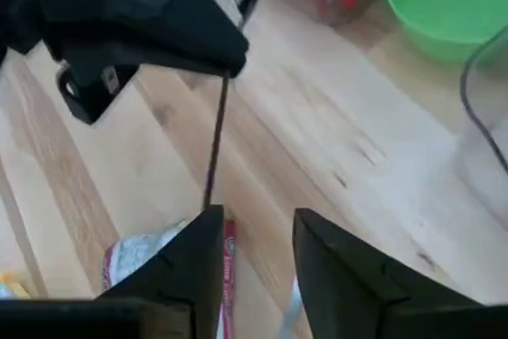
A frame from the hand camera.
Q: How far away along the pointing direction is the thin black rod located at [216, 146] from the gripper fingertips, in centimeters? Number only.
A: 22.8
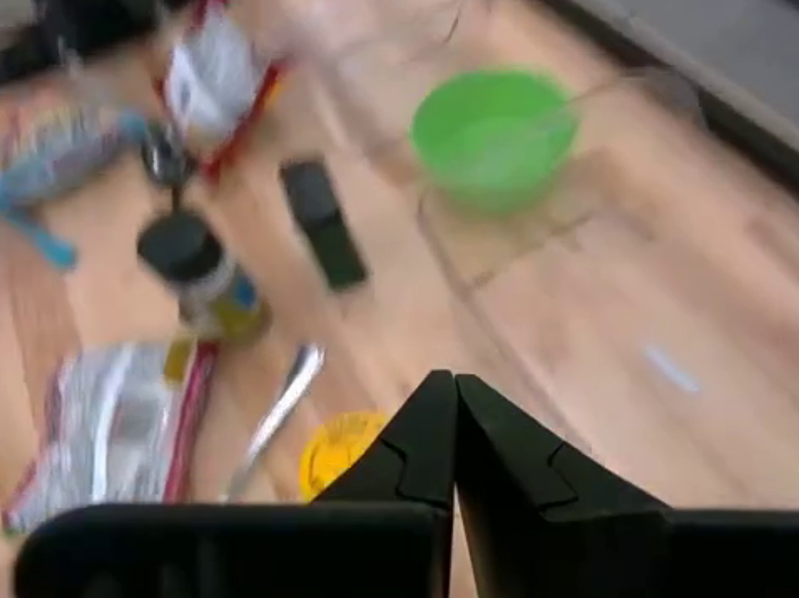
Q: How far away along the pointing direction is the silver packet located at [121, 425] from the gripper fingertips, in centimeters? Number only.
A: 18.0
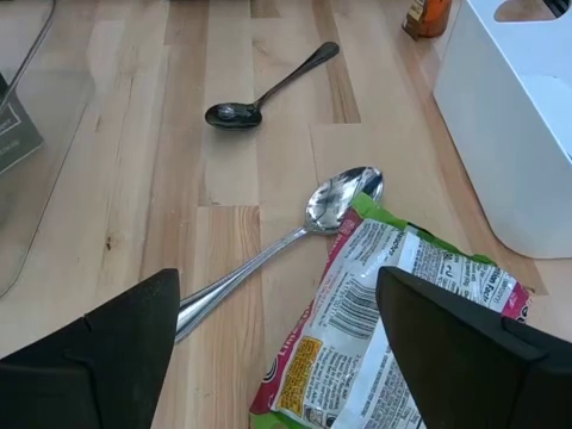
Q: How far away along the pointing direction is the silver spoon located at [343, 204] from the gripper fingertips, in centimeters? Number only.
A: 14.5
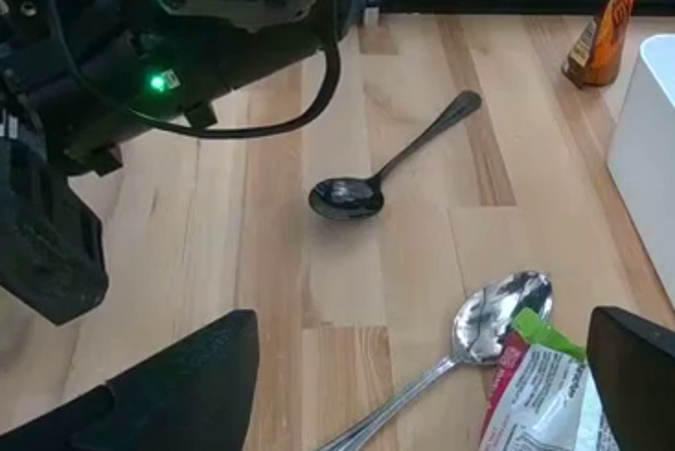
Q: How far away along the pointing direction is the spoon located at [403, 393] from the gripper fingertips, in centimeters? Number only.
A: 14.0
